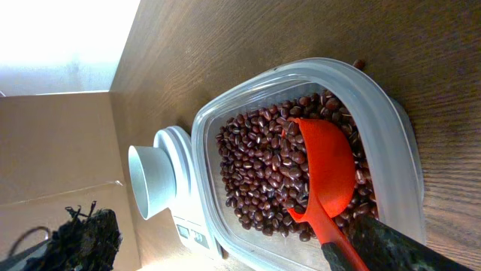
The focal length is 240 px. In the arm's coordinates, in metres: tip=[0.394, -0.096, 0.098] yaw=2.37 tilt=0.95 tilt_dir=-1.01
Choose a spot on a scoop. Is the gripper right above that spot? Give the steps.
Scoop: at (329, 153)
Spot straight below the gripper: (375, 165)
Offset right in the picture ≈ 0.001 m
Offset up in the picture ≈ 0.019 m
Picture right, in the arm's axes = (cos(yaw), sin(yaw)) = (cos(2.37), sin(2.37)) = (-0.717, 0.697)
Picture up, in the arm's axes = (-sin(yaw), cos(yaw)) = (-0.697, -0.717)
Move = offset right · picture right + offset up · picture up = 0.001 · (-0.717, 0.697) + 0.019 · (-0.697, -0.717) = (-0.014, -0.013) m
Goal = tip + move = (0.394, -0.096) + (-0.014, -0.013) = (0.380, -0.109) m
Length of the move = √((-0.014)² + (-0.013)²) = 0.019 m
Lined up (within 0.02 m)? 0.019 < 0.02, so yes
